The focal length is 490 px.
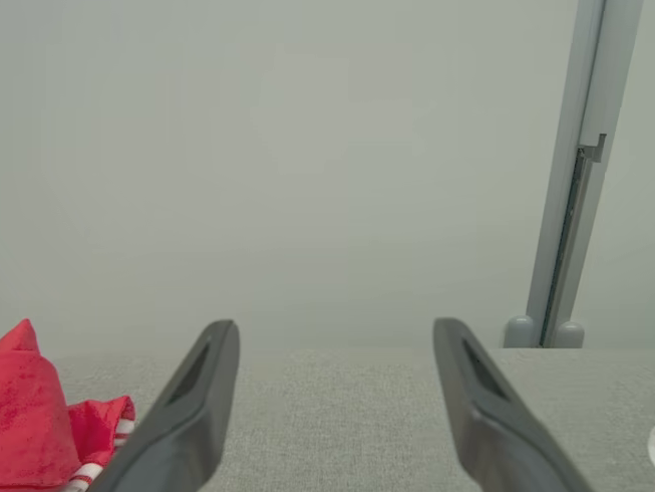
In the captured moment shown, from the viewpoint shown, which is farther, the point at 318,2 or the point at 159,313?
the point at 159,313

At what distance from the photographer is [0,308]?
0.784m

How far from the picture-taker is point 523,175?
2.104 ft

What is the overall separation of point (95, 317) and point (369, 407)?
0.591 meters

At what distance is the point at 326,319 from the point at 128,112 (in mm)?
388

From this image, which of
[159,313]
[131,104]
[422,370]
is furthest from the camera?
[159,313]

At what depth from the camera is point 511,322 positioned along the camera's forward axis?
28.19 inches

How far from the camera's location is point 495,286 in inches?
27.54

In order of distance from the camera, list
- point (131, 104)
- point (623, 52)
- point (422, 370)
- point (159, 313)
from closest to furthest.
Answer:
point (422, 370) → point (623, 52) → point (131, 104) → point (159, 313)

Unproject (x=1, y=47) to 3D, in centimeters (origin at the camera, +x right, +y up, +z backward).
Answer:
(-40.7, 24.7, -64.3)

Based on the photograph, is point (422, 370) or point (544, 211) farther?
point (544, 211)

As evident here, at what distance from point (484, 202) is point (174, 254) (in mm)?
443

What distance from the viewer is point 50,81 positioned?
653mm

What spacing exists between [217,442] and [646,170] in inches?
26.99

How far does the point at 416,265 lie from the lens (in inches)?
27.46

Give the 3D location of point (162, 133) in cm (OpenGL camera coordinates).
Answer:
(-21.3, 14.5, -66.4)

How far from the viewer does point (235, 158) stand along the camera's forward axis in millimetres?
667

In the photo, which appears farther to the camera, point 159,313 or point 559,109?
point 159,313

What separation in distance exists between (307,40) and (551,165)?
342 mm

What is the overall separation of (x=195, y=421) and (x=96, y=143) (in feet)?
2.247

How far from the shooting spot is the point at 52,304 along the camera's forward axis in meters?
0.773

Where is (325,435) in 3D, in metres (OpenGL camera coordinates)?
(-0.002, -0.121, -0.305)

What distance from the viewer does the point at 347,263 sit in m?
0.705
